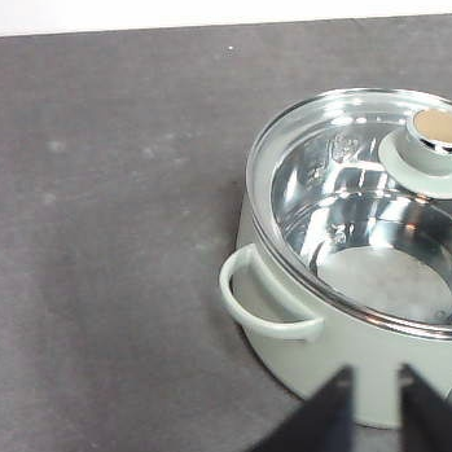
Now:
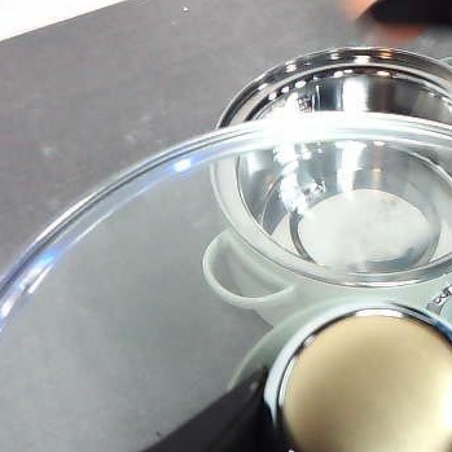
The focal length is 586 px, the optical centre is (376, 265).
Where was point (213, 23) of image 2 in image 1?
[255, 66]
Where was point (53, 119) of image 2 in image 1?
[70, 117]
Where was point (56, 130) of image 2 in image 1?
[70, 127]
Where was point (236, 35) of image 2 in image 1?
[277, 81]
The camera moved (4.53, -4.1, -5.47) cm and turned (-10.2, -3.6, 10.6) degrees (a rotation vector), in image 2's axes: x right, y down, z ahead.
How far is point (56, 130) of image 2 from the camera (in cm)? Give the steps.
In image 1: (70, 127)
Lens distortion: small
With the camera's turn undone = (70, 127) rotated by (10.2, 3.6, -10.6) degrees = (71, 76)
Parallax in y = 76 - 130 = -54 px
Pixels from centre = 76 - 265 = -189 px
Depth = (focal length * move down - pixels from centre * move ahead) / parallax = (586 * (-4.1) - (-189) * (-5.47)) / (-54) = (-2402.6 - 1033.83) / (-54) = -3436.43 / (-54) = 63.6 cm
